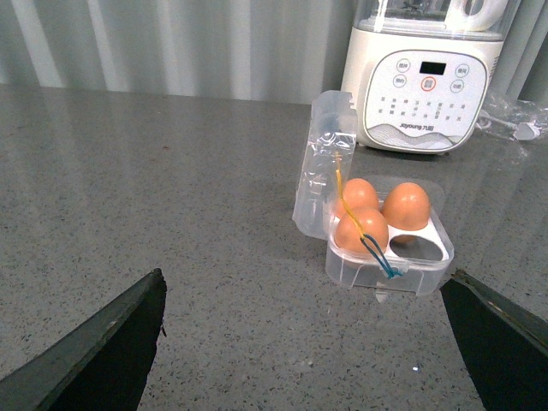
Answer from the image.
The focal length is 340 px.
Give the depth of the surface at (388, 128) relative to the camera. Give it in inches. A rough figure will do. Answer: Approximately 19 in.
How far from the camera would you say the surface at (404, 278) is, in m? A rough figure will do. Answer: Approximately 0.28 m.
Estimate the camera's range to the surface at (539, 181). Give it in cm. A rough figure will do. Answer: Approximately 49 cm.
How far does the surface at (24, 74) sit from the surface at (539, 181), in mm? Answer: Approximately 1028 mm.
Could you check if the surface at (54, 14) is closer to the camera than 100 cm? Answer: Yes.
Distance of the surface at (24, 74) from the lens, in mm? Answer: Approximately 769 mm.
